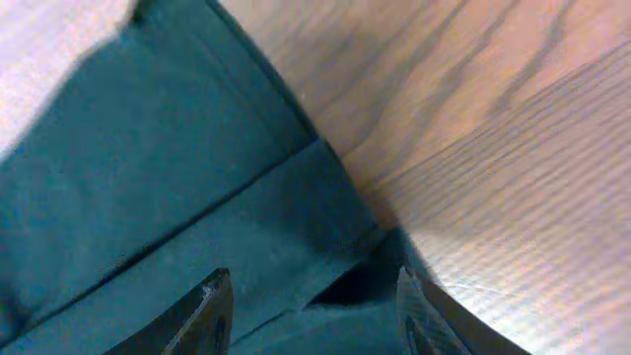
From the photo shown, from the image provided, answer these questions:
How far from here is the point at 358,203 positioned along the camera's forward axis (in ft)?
0.496

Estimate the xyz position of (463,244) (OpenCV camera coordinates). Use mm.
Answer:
(69, 31, 145)

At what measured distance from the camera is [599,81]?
0.136 meters

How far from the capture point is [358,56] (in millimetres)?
159

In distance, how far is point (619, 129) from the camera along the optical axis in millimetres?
134

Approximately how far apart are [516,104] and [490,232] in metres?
0.059

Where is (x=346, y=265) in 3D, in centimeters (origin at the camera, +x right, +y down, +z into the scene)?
(1.6, 4.2, 15.0)

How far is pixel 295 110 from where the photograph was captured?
16.4 centimetres

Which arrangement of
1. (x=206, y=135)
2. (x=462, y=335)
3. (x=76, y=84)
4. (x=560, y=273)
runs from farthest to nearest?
1. (x=76, y=84)
2. (x=206, y=135)
3. (x=560, y=273)
4. (x=462, y=335)

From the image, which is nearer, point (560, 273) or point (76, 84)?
point (560, 273)

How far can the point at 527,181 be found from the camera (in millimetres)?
140

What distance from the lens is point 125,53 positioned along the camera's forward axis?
186 millimetres

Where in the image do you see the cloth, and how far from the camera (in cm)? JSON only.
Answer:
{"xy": [176, 177], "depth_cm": 17.3}

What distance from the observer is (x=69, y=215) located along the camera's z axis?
0.187m

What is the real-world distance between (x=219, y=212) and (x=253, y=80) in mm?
72

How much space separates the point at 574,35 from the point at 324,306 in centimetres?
16.5

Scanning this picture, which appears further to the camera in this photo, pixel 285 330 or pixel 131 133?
pixel 131 133

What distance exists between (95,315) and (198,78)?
5.70 inches
